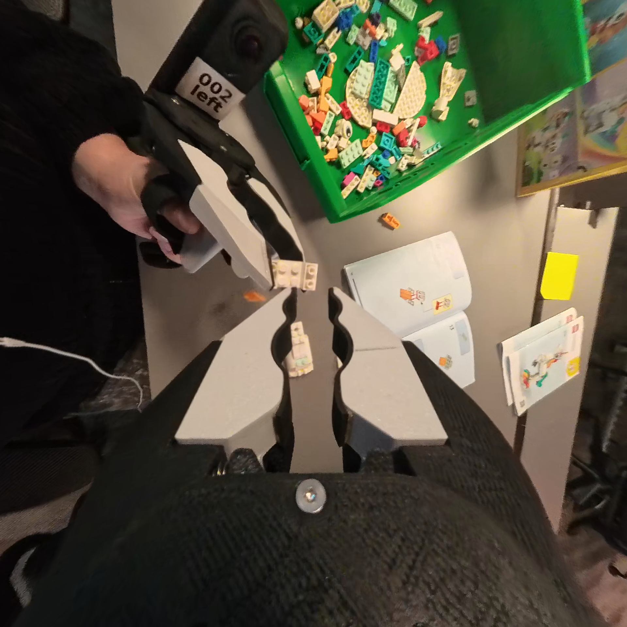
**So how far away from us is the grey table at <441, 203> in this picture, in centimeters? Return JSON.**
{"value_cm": 36.2}

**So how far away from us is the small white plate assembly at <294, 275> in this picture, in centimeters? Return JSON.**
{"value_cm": 15.6}

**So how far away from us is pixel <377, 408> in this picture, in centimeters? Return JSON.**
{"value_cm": 7.1}

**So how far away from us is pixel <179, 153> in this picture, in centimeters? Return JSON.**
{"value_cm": 14.3}

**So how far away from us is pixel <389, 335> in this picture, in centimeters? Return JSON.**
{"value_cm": 9.8}

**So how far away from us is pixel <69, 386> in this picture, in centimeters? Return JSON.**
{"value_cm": 28.2}

